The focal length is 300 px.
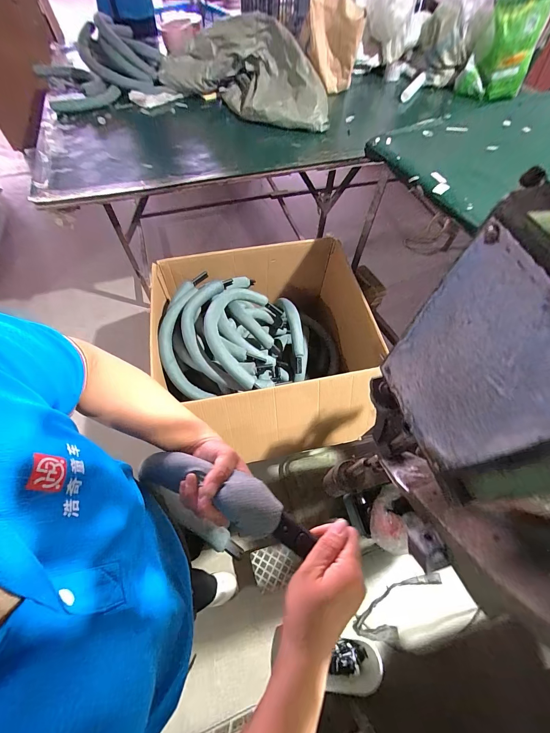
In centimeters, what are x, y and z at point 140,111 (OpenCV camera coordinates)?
(-63.1, -118.3, 141.9)

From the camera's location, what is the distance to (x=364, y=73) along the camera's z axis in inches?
58.49

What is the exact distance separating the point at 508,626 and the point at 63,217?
223.2 cm

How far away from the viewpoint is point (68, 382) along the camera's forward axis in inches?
12.95

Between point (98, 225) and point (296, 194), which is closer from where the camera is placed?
point (98, 225)

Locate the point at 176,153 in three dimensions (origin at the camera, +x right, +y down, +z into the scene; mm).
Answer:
(-421, -899, 1290)

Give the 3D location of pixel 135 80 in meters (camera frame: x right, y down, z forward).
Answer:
(-0.655, -1.332, 1.428)

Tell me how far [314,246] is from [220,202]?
0.958 metres

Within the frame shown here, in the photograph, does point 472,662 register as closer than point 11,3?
Yes

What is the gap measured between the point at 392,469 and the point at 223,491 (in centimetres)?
17.6

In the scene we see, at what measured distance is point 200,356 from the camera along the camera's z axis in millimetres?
976

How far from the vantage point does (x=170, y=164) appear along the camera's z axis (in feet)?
4.121

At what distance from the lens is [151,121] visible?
4.683 ft

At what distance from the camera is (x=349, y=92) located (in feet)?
5.204

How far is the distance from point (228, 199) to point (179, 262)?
941 millimetres

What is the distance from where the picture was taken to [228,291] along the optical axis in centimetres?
112.9

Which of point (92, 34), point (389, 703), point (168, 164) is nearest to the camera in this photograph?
point (389, 703)

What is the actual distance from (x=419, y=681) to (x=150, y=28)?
3.013 meters

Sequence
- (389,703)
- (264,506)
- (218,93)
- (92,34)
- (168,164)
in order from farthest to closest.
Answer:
(92,34)
(218,93)
(168,164)
(389,703)
(264,506)

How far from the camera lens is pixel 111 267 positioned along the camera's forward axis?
158.7 centimetres

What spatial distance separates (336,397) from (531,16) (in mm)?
1632

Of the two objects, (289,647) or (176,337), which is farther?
(176,337)

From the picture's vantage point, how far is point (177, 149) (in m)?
1.314
